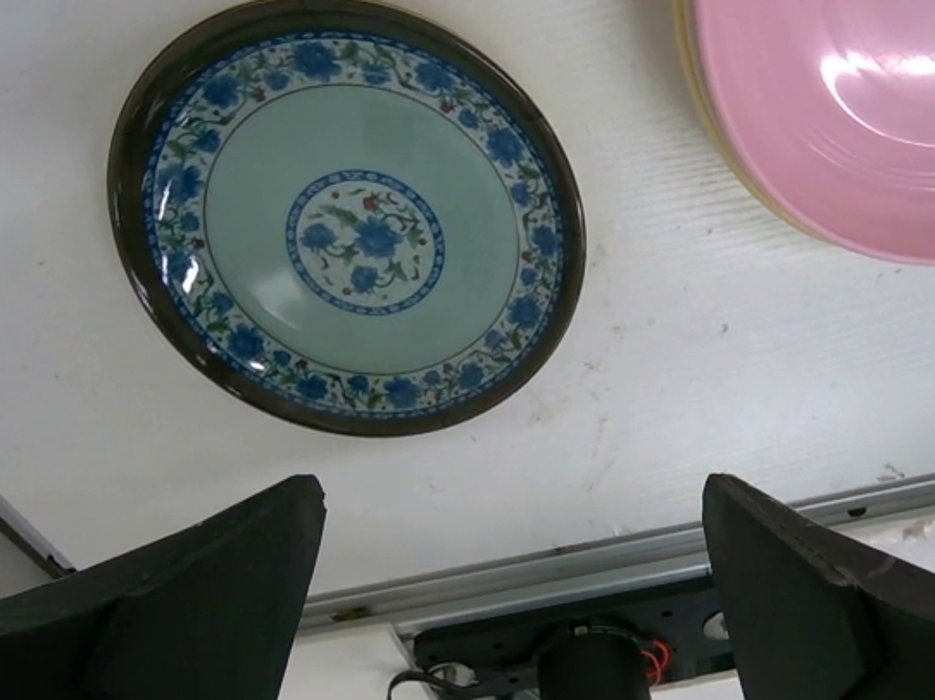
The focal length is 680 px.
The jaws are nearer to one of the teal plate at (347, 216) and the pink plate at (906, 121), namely the teal plate.
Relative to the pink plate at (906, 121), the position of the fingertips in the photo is lower.
